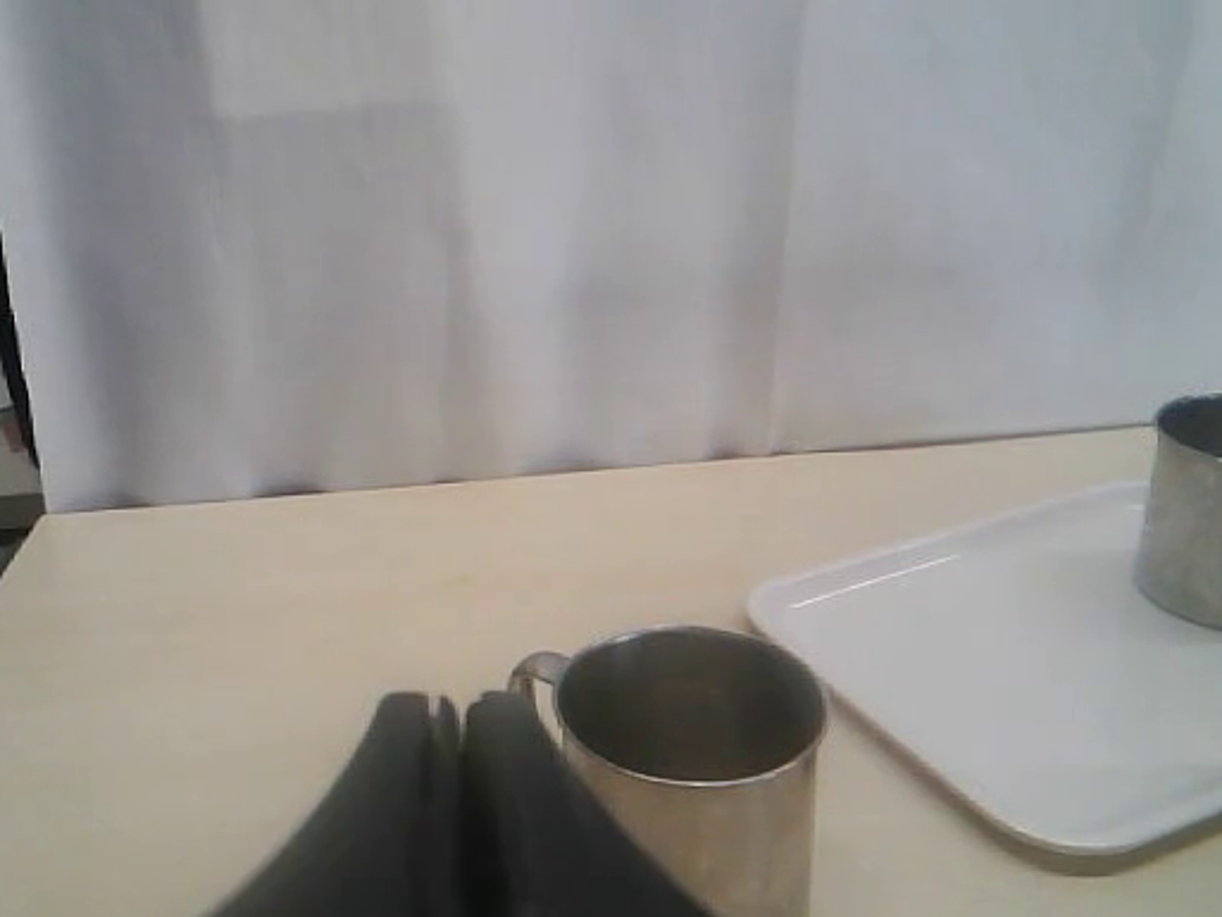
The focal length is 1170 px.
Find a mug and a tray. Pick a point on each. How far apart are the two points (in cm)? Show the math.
Mug: pixel (1185, 560), depth ≈ 49.7 cm
Tray: pixel (1001, 644), depth ≈ 49.8 cm
Gap in the image plane ≈ 8.3 cm
Depth gap = 49.8 − 49.7 = 0.1 cm
Straight-line distance = √(gap in the image plane² + depth gap²) = √(8.3² + 0.1²) = 8.3 cm
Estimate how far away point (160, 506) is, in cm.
69.4
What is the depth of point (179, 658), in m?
0.544
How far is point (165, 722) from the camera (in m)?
0.498
